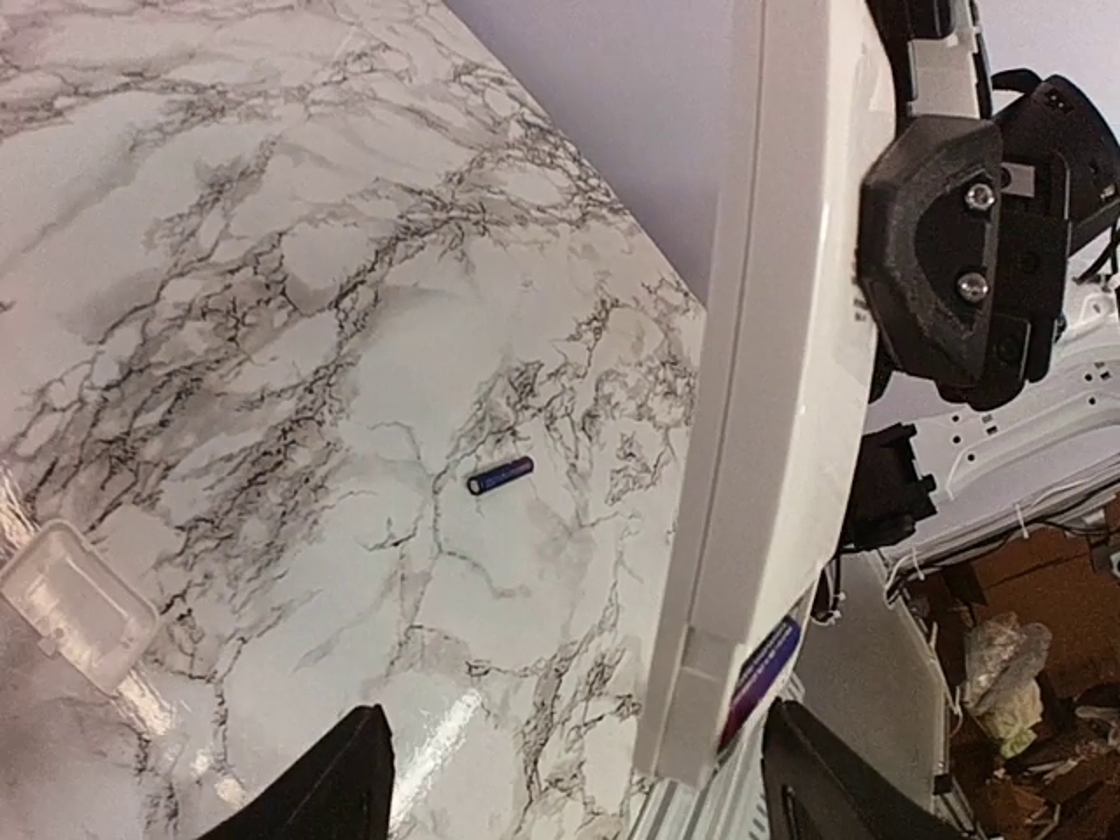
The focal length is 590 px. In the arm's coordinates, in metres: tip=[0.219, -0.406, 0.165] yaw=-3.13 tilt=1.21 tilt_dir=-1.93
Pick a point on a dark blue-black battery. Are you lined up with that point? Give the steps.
Dark blue-black battery: pixel (487, 480)
Spot straight below the gripper: (577, 739)
Gap right in the image ≈ 0.067 m (as if seen from straight overhead; perspective puts the point's pixel left of the landing spot)
Gap up in the image ≈ 0.147 m
Image right, in the arm's axes = (cos(yaw), sin(yaw)) = (cos(-3.13), sin(-3.13)) = (-1.000, -0.012)
Image up, in the arm's axes = (-sin(yaw), cos(yaw)) = (0.012, -1.000)
Move = gap right × image right + gap up × image up = 0.067 × (-1.000, -0.012) + 0.147 × (0.012, -1.000) = (-0.065, -0.148) m
New position = tip + move = (0.219, -0.406) + (-0.065, -0.148) = (0.154, -0.554) m
Distance to move = √((-0.065)² + (-0.148)²) = 0.162 m
Lined up (within 0.02 m)? 0.162 ≥ 0.02, so no
